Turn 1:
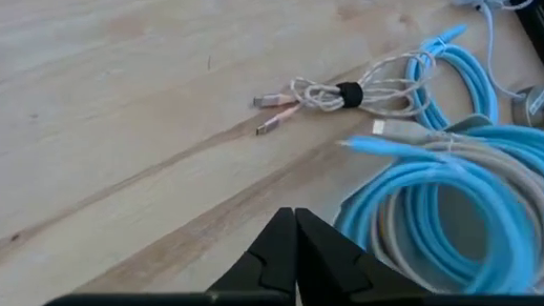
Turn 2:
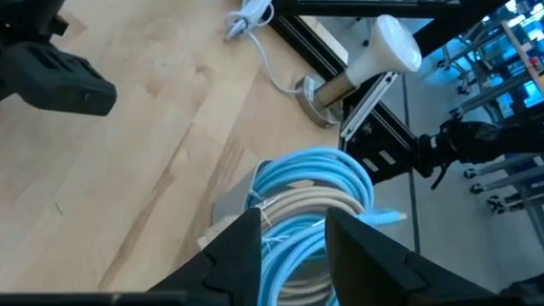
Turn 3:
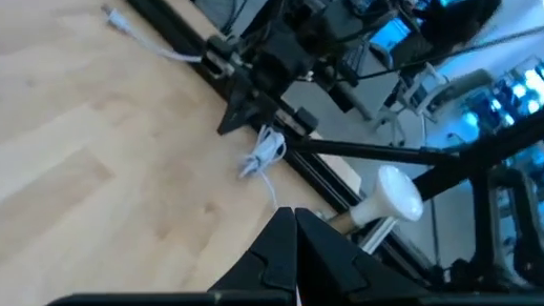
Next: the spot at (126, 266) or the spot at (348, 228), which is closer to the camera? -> spot at (126, 266)
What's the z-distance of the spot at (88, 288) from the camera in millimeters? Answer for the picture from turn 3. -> 312
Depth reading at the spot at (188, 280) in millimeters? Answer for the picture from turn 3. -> 386
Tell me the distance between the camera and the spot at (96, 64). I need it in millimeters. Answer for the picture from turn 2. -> 328
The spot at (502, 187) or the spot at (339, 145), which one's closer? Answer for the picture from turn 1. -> spot at (502, 187)
